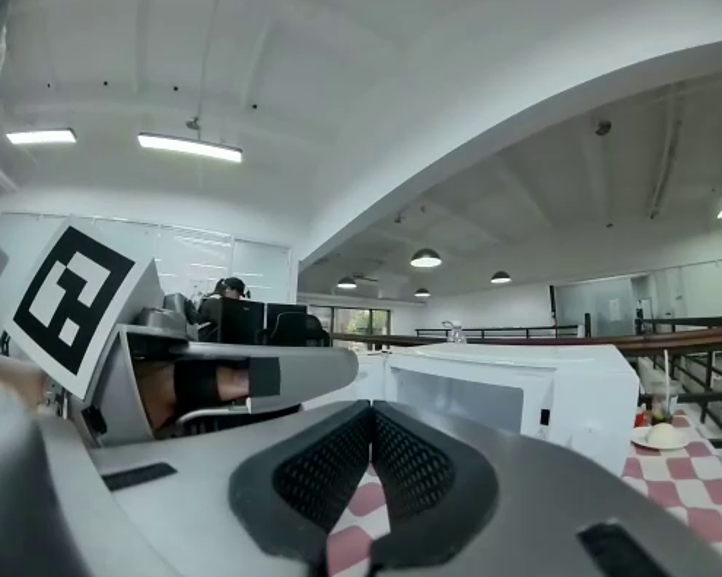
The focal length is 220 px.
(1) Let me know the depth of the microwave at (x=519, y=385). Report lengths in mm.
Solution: Roughly 243 millimeters from the viewpoint.
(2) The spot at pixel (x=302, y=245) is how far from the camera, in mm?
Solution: Its depth is about 3674 millimeters.
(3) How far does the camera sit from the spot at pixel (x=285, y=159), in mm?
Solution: It's 3223 millimeters away.
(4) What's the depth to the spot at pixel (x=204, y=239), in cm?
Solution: 293.1 centimeters, roughly.
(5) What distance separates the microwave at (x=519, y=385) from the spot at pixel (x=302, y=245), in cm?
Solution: Estimated: 374.1 centimeters.
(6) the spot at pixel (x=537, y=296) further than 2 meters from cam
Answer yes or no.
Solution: yes
